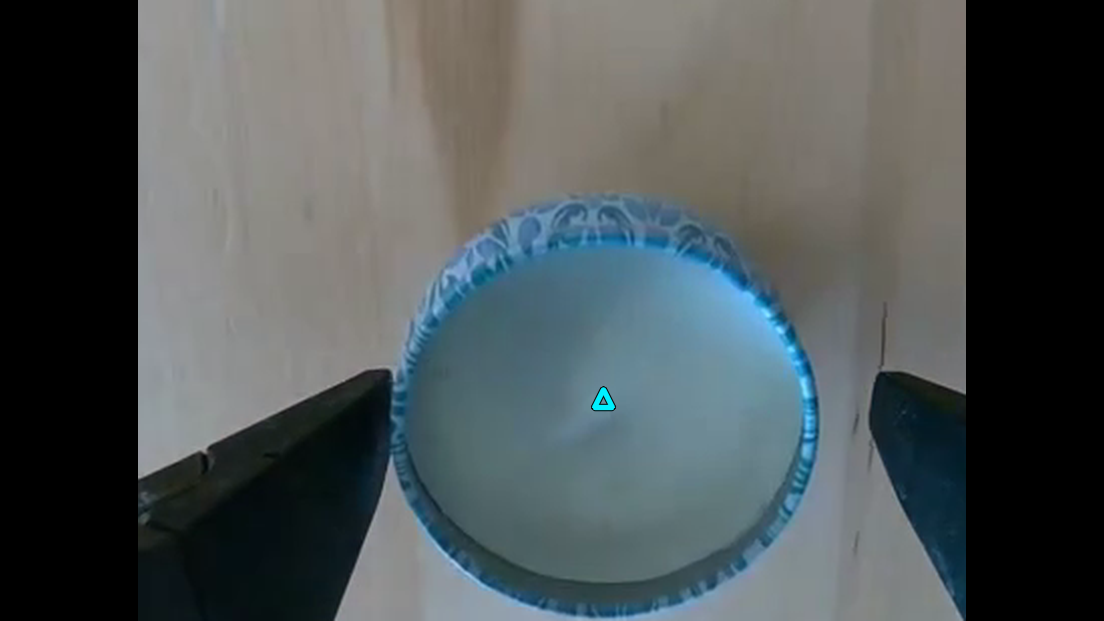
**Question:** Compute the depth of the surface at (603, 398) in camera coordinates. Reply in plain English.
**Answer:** The surface at (603, 398) sits about 9.6 centimeters away.

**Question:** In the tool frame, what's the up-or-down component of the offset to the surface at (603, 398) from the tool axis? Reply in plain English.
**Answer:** Just 0.9 centimeters up.

